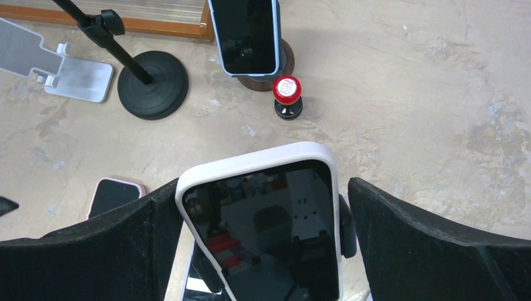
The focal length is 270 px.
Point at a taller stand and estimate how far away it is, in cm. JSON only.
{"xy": [153, 75], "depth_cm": 41.3}
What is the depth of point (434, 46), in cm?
40.1
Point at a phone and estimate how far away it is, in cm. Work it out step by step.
Location: (246, 21)
Edge pixels: (216, 38), (279, 38)
Apparent span = 279 − 216 = 63 px
Real span ≈ 7.7 cm
Depth = focal length × real span ÷ apparent span = 270 × 7.7 ÷ 63 = 33.0 cm
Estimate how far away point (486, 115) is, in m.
0.38
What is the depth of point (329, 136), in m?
0.39
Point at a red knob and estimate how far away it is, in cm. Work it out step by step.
Location: (286, 88)
Edge pixels: (287, 75), (287, 105)
Apparent span = 105 − 75 = 30 px
Real span ≈ 3.6 cm
Depth = focal length × real span ÷ apparent span = 270 × 3.6 ÷ 30 = 32.4 cm
